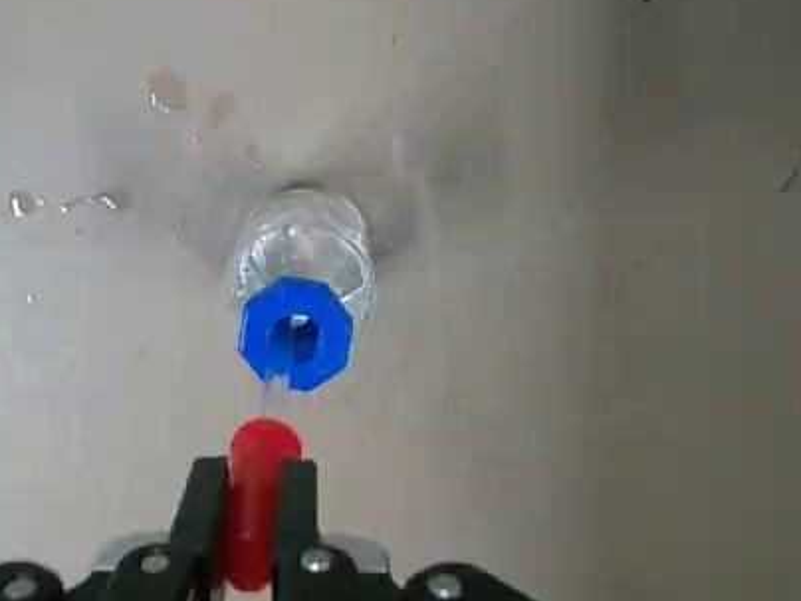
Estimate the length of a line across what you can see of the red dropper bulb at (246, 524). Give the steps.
Physical span ≈ 3.5 cm
Endpoints: (232, 582), (273, 418)
Span in the image = √((273 - 232)² + (582 - 418)²) = 169 px
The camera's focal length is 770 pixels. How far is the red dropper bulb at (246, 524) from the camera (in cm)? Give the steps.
Depth = focal length · physical span / span in the image = 770 · 3.5 / 169 = 15.9 cm
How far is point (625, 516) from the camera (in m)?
0.368
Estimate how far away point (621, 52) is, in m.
0.315
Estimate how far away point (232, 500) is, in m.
0.145
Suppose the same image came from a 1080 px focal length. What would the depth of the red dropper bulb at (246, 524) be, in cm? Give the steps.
Depth = focal length · physical span / span in the image = 1080 · 3.5 / 169 = 22.4 cm
